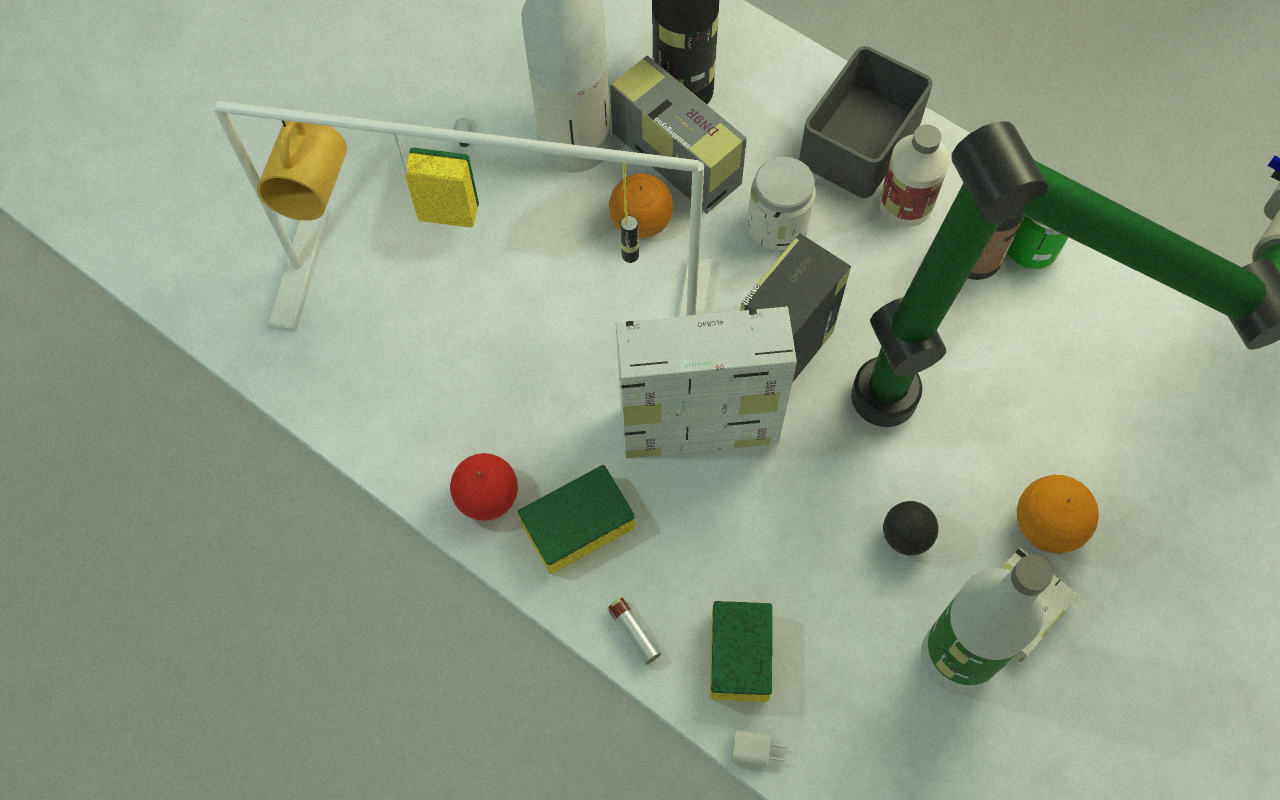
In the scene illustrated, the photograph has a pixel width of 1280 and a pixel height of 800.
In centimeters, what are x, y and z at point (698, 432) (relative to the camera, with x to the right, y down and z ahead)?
(6.2, 3.4, 140.3)

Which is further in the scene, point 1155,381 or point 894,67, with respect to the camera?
point 894,67

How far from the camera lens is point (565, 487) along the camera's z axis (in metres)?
1.397

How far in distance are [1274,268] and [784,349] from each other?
443 millimetres

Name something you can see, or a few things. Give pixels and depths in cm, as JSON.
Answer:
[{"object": "ball", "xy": [910, 528], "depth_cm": 135.9}, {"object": "charger", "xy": [753, 748], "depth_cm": 130.7}]

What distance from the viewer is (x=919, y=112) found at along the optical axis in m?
1.572

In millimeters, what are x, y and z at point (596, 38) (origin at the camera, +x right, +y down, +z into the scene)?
(-46, -382, 1404)

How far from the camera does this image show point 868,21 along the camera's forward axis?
277.4 centimetres

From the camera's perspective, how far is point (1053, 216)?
3.588 feet

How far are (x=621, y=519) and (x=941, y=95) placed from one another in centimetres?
163.6

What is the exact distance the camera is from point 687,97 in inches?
60.14

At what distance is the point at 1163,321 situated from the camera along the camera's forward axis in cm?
151.2

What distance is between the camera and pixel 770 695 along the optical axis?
4.321ft

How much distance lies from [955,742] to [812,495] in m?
0.292

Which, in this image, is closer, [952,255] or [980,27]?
[952,255]

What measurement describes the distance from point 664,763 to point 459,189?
118.5 centimetres

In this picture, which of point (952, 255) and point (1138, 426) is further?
point (1138, 426)

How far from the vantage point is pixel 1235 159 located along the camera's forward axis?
2.626 m
